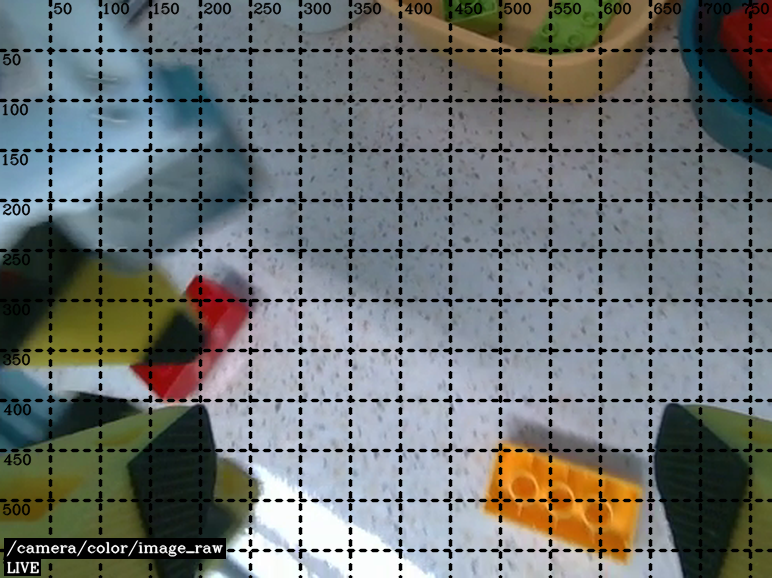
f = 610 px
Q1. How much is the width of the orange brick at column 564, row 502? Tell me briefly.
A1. The estimated width of the orange brick at column 564, row 502 is 3.1 cm.

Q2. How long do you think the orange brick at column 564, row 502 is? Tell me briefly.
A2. The physical length of the orange brick at column 564, row 502 comes to roughly 6.2 cm.

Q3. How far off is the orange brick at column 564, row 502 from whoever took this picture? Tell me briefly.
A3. The orange brick at column 564, row 502 appears at a camera distance of 26.2 cm.

